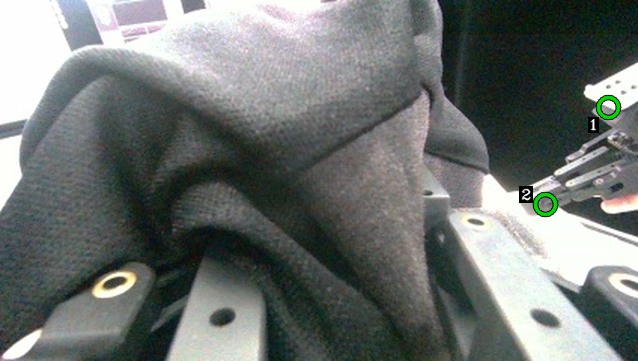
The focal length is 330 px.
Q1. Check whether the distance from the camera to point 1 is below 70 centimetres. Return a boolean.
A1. True

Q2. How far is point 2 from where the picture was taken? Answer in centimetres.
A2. 34.8 centimetres.

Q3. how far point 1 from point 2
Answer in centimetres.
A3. 11.0 centimetres.

